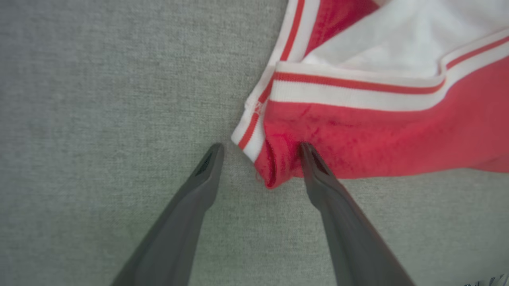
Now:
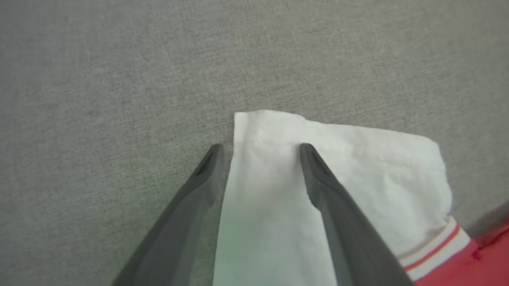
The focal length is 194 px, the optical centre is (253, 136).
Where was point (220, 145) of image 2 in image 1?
moved
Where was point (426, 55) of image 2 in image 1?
out of view
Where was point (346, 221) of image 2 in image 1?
on the gripper
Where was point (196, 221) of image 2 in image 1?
on the gripper
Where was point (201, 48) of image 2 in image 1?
out of view
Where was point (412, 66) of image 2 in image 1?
out of view
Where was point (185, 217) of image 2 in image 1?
on the gripper
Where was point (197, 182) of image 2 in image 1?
on the gripper
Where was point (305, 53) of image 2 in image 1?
out of view
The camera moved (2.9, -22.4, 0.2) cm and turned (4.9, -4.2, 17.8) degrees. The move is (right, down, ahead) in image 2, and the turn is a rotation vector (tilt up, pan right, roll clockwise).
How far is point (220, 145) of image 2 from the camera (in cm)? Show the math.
Same point in image 1: it moved, so can't triangulate
Depth ≈ 10.0 cm
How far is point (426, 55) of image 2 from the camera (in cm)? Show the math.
Same point in image 1: out of view, so can't triangulate
Depth ≈ 12.6 cm
